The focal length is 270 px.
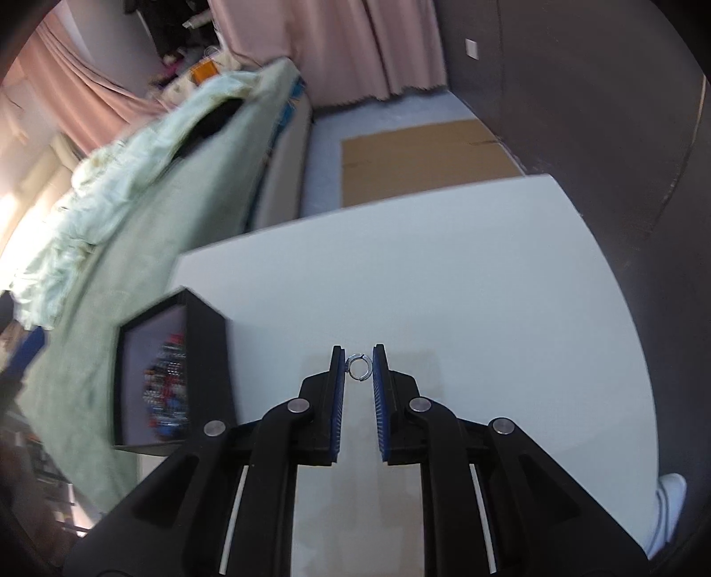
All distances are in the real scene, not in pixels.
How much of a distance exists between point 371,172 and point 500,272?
0.932 meters

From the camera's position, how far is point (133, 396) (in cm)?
16.7

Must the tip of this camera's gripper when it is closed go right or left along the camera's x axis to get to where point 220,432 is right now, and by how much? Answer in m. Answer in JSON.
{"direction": "left", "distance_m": 0.041}

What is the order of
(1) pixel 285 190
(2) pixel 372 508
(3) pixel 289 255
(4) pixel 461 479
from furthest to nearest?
(1) pixel 285 190 > (3) pixel 289 255 > (2) pixel 372 508 > (4) pixel 461 479

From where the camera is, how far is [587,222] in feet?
1.721

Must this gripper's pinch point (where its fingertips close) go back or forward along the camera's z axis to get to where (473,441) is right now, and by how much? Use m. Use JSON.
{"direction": "back", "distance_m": 0.066}

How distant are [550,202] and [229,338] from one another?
0.311m

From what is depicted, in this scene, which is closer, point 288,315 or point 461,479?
point 461,479

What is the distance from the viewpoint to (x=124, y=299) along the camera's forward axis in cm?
30.1

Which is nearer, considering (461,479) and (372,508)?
(461,479)

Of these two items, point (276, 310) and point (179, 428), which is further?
point (276, 310)

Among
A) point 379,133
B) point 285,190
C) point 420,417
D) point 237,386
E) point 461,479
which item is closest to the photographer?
point 461,479

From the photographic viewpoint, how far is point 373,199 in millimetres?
919

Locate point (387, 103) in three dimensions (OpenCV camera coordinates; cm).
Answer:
(18.3, -106.2, 134.1)

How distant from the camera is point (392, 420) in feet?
0.244

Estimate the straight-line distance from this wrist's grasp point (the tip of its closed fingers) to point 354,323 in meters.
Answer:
0.065

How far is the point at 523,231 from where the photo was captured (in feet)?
0.624

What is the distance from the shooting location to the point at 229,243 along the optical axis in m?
0.280

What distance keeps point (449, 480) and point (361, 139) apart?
133.8 centimetres

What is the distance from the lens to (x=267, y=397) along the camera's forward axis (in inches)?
7.09

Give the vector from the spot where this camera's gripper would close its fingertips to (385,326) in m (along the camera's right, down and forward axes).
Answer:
(0.019, -0.007, 0.057)

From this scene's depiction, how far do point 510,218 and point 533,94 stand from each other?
762mm

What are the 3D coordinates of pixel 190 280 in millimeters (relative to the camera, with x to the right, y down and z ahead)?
(-186, -4, 268)

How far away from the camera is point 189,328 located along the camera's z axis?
0.536ft

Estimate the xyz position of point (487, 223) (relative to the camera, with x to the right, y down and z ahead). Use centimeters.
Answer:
(10.8, -5.0, 20.4)

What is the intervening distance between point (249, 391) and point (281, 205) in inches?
24.35

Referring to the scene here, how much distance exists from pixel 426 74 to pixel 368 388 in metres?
1.627
